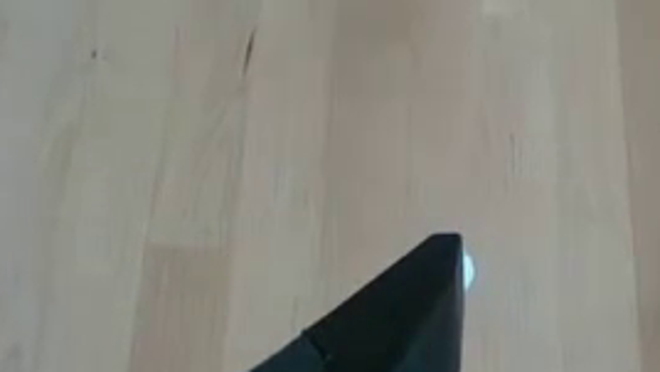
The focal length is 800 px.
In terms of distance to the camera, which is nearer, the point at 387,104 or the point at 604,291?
the point at 604,291

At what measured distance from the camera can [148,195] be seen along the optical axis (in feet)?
1.582

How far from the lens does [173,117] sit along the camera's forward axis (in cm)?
49.7

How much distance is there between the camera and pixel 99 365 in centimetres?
45.4

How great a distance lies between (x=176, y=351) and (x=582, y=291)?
0.229m

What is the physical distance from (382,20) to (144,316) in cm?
22.6

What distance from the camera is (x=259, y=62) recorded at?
0.507 meters

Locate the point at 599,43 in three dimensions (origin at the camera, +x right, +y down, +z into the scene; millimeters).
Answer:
(180, -96, 511)

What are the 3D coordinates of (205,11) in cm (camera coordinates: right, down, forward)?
(-7.4, -10.9, 51.9)

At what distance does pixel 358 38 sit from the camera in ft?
1.682

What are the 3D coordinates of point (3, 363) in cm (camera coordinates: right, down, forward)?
(-16.2, 9.0, 45.5)

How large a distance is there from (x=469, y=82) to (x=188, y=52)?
0.172 m

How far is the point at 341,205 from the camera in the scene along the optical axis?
479mm

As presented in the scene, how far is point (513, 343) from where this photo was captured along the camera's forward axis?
1.485 ft

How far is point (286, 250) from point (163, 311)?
72 millimetres

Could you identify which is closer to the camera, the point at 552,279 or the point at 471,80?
the point at 552,279

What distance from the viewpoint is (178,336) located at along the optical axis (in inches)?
18.01

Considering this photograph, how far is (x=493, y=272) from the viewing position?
0.465 m

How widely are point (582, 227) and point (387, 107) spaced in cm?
14.1

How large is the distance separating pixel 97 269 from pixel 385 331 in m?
0.413

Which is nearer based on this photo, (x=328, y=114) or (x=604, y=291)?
(x=604, y=291)
